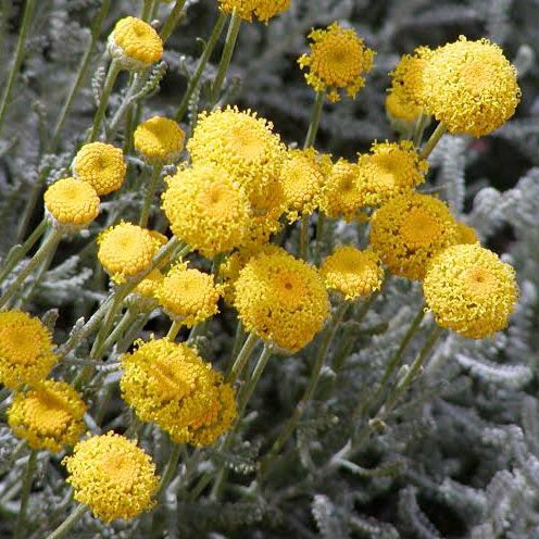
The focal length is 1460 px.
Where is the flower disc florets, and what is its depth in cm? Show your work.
Location: (281, 300)
Edges: (251, 259), (311, 339)
Span in the image = √((311 - 251)² + (339 - 259)²) = 100 px
Actual span ≈ 1.6 cm
Depth = focal length · actual span / span in the image = 1460 · 1.6 / 100 = 23.4 cm
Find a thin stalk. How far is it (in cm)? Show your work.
Location: (201, 65)
Edges: (177, 121), (225, 13)
Span in the image = √((225 - 177)² + (121 - 13)²) = 118 px
Actual span ≈ 2.1 cm
Depth = focal length · actual span / span in the image = 1460 · 2.1 / 118 = 26.0 cm
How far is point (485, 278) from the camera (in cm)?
24.6
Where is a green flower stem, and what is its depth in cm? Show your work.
Location: (311, 384)
Edges: (263, 473), (346, 301)
Span in the image = √((346 - 263)² + (473 - 301)²) = 191 px
Actual span ≈ 3.5 cm
Depth = focal length · actual span / span in the image = 1460 · 3.5 / 191 = 26.8 cm
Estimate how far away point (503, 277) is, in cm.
24.8
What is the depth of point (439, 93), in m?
0.252
